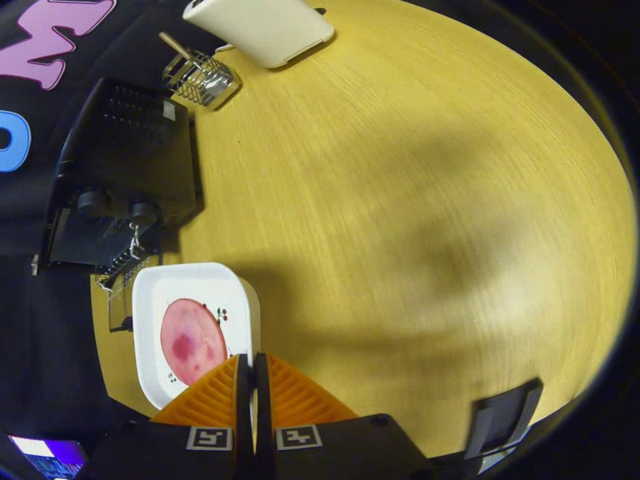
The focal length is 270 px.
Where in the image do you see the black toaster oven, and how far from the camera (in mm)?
(127,173), 223 mm

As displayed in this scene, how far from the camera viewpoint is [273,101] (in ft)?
0.913

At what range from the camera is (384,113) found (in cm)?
20.6

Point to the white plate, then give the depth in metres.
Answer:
(151, 327), 0.197 metres

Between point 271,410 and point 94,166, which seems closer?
point 271,410

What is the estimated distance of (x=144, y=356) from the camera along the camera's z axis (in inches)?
7.22

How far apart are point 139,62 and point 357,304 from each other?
76.7 centimetres

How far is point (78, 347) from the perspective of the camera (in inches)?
23.67

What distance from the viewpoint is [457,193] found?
6.94 inches

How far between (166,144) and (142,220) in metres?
0.130

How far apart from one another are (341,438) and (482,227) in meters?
0.171

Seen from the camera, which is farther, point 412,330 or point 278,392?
point 412,330

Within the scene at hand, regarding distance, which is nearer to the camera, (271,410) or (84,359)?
(271,410)

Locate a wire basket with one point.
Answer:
(201, 80)

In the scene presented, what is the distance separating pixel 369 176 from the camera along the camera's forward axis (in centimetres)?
21.3

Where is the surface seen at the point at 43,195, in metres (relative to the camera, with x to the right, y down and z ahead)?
(-0.982, -0.212, 0.559)

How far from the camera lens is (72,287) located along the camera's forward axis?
0.694m

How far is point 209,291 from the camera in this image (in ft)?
0.562

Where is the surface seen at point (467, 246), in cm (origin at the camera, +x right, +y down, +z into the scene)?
(10.8, 0.4, 17.2)

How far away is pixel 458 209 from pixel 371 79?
0.160m
